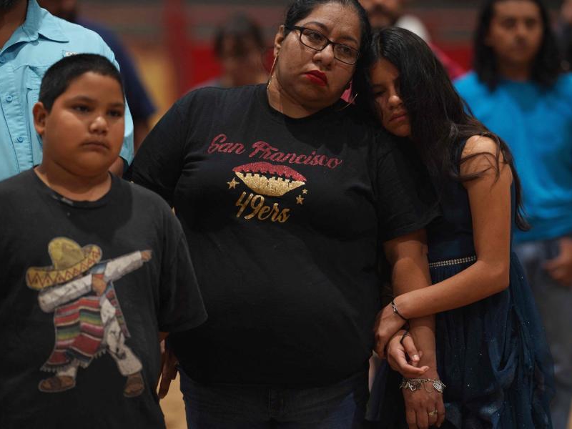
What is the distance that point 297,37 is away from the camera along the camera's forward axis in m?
4.17

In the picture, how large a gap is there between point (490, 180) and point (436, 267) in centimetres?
29

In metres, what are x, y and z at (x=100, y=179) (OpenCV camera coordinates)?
(-0.39, -0.07, 3.53)

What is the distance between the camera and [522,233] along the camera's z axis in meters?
6.70

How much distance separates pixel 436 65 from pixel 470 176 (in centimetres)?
33

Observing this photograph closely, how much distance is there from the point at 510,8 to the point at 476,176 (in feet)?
8.78

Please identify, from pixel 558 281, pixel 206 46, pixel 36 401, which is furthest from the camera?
pixel 206 46

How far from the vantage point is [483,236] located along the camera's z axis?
422 cm

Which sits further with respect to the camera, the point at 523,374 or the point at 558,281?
the point at 558,281

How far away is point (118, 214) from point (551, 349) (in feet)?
11.6

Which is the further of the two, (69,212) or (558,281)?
(558,281)

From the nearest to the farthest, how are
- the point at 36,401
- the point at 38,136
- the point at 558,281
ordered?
the point at 36,401
the point at 38,136
the point at 558,281

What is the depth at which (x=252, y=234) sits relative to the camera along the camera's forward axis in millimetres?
4063

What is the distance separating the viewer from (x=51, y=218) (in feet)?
11.1

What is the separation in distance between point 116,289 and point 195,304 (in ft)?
1.18

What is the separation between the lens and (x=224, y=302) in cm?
406

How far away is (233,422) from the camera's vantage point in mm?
4206

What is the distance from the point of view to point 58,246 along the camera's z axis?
11.0 feet

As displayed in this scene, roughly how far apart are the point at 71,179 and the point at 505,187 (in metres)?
1.25

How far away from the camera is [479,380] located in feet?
14.3

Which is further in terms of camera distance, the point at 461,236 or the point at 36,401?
the point at 461,236

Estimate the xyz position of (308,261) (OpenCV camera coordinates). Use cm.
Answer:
(5, 11, 407)

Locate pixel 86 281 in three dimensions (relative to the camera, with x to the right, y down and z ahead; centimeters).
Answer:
(-40, 13, 339)
